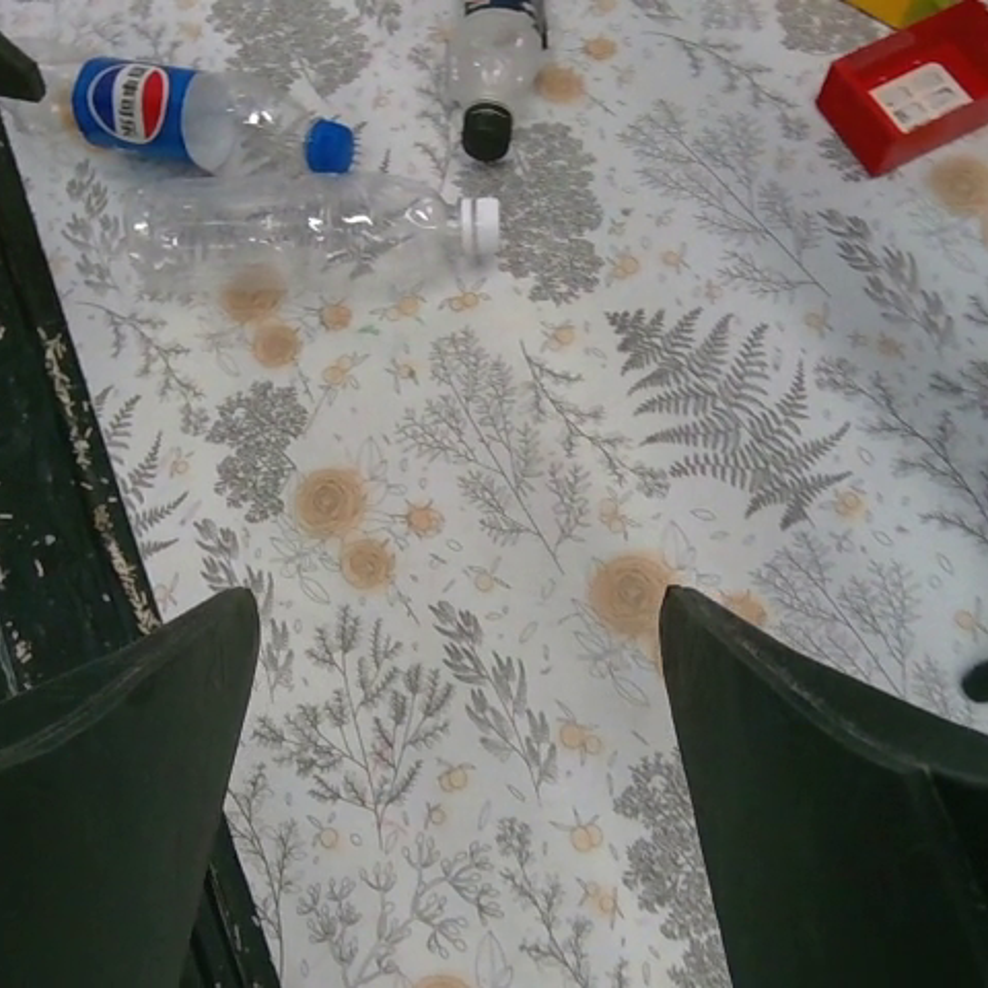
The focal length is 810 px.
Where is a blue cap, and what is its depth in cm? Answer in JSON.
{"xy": [330, 145], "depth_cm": 47.0}
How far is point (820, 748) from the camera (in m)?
0.083
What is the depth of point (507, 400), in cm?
45.6
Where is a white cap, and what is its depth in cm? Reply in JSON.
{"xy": [480, 215], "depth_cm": 44.1}
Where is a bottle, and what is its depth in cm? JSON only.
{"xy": [499, 40], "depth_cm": 46.9}
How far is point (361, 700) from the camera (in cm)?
41.4
